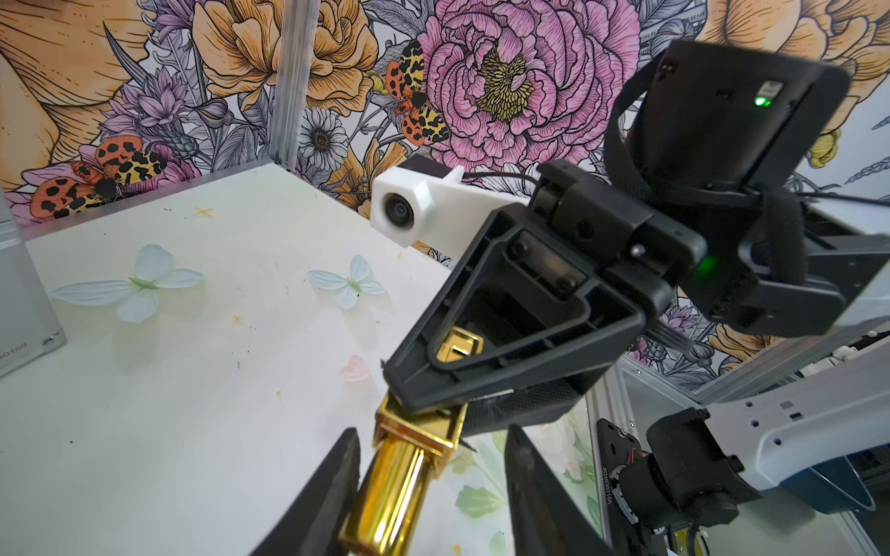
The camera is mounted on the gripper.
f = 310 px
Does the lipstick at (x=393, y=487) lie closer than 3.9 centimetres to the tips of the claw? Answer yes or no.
Yes.

